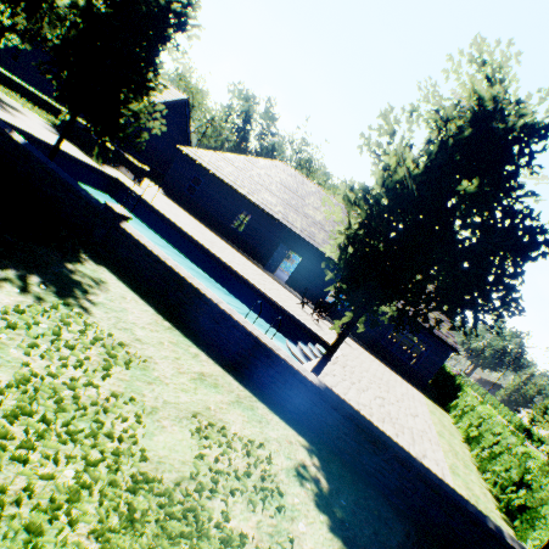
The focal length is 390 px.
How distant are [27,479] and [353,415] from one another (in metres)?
5.19

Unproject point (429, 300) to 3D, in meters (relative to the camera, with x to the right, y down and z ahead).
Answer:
(3.02, 0.51, 7.38)

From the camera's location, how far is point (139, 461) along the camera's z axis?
3743 mm

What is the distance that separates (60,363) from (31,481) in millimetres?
1773

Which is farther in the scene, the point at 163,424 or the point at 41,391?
the point at 163,424

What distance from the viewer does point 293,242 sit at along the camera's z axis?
28.7 m

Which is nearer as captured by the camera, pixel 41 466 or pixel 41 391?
pixel 41 466

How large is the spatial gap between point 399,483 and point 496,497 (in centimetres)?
755

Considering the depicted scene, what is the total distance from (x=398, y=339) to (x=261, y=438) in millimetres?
57676

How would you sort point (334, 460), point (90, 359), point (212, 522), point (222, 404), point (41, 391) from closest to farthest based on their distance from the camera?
point (212, 522), point (41, 391), point (90, 359), point (222, 404), point (334, 460)

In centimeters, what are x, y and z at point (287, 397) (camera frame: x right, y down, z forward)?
(27, 237, 722)

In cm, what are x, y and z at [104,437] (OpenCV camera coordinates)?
(-167, 162, 379)

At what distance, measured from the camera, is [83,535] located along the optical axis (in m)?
2.75

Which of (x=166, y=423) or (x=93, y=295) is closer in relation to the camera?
(x=166, y=423)

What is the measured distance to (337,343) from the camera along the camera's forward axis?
26.7 feet

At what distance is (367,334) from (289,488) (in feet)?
73.2

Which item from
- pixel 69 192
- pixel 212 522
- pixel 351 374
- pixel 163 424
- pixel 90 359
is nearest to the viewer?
pixel 212 522

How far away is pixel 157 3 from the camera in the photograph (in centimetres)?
1076

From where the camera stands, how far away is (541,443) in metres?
50.9

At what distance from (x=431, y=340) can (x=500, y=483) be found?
48.2 feet

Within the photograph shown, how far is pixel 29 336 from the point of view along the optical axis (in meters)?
4.58

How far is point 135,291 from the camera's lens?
8.06 m

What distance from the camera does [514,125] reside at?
24.3 feet
